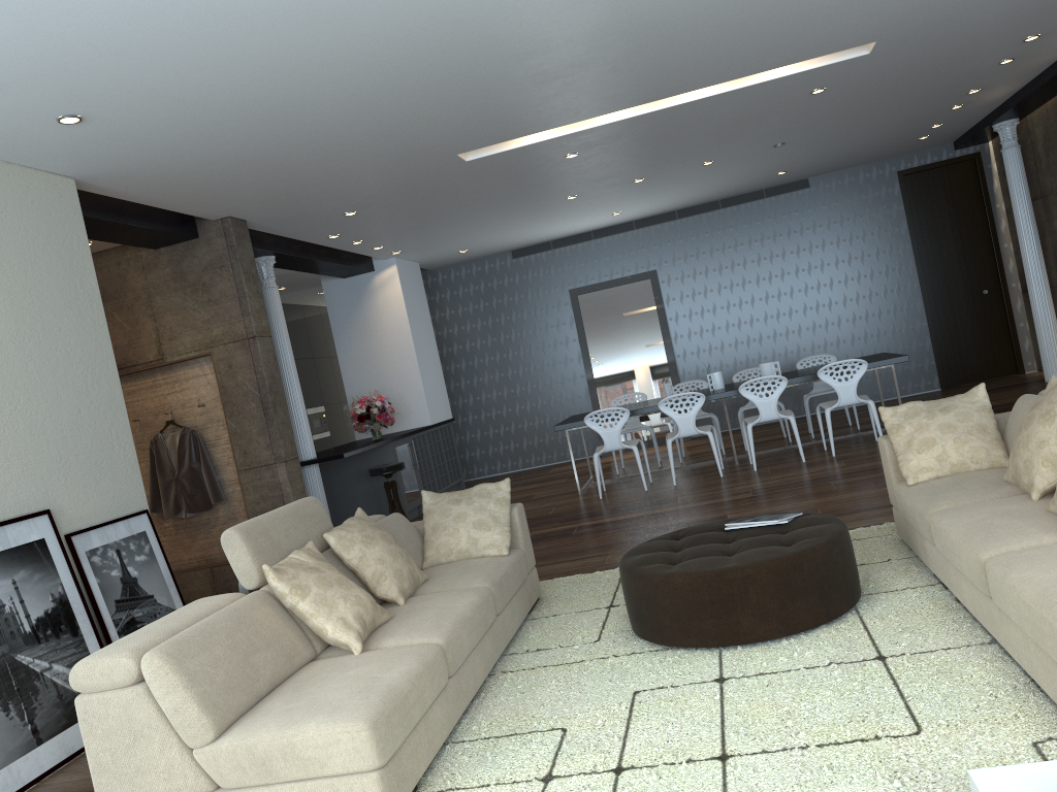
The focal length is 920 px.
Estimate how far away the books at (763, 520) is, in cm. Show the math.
Edges: (725, 523), (803, 515)
Physical size ≈ 37.9 cm
Size in pixels = √((803 − 725)² + (523 − 515)²) = 78 px
Depth = focal length × physical size / size in pixels = 920 × 37.9 / 78 = 447.0 cm
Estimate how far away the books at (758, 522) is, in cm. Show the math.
Edges: (724, 524), (801, 515)
Physical size ≈ 37.5 cm
Size in pixels = √((801 − 724)² + (524 − 515)²) = 78 px
Depth = focal length × physical size / size in pixels = 920 × 37.5 / 78 = 442.3 cm
